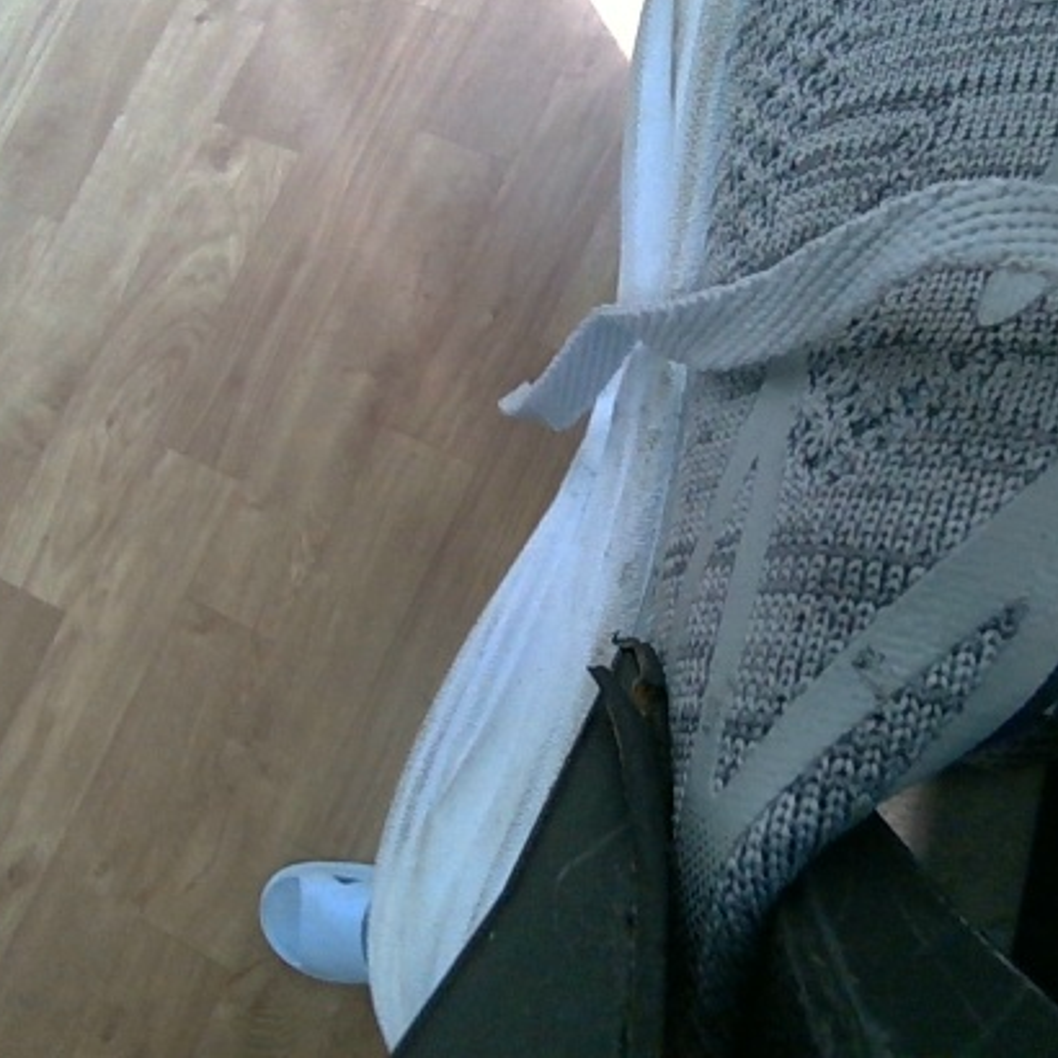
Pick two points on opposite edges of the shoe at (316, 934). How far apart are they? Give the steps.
Real size ≈ 6.7 cm
Endpoints: (316, 863), (316, 976)
Apparent size = 976 - 863 = 113 px
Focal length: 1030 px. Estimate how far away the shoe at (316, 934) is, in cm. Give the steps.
Distance from the camera = focal length × real size / apparent size = 1030 × 6.7 / 113 = 61.1 cm
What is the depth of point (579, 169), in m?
0.715
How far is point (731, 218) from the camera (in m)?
0.104
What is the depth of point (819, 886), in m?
0.064
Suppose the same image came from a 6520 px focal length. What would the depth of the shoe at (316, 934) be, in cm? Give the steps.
Distance from the camera = focal length × real size / apparent size = 6520 × 6.7 / 113 = 386.6 cm
